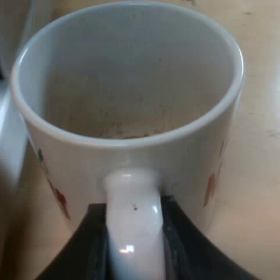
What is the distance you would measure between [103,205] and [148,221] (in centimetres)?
1.6

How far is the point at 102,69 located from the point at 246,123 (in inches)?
4.59

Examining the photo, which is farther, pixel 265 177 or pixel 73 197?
pixel 265 177

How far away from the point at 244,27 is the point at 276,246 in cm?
20.7

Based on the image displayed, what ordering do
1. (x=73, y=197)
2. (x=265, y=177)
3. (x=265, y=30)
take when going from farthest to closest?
(x=265, y=30)
(x=265, y=177)
(x=73, y=197)

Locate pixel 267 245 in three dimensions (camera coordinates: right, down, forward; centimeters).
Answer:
(6.5, 5.4, 18.3)

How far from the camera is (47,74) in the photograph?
0.150m

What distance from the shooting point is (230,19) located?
1.082 ft

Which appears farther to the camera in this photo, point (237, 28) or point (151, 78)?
point (237, 28)

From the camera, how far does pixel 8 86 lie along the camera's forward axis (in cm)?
18.3

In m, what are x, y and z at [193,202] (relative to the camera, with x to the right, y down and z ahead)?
(0.021, 0.025, 0.142)

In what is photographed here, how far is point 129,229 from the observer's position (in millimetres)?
91

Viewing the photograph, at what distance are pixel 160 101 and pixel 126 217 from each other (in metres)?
0.097

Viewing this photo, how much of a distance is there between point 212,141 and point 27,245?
4.44 inches

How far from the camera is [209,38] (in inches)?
6.06

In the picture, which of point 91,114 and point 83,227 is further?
point 91,114

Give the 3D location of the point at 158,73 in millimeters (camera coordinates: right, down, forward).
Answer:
(9, -32, 173)

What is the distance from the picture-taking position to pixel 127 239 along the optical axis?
3.53 inches

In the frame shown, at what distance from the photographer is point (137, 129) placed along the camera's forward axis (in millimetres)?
194

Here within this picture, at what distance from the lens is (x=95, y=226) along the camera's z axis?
0.293 ft

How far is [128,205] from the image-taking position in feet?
0.320

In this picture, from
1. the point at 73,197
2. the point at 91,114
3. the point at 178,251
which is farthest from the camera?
the point at 91,114

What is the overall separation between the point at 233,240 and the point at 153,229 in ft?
0.352
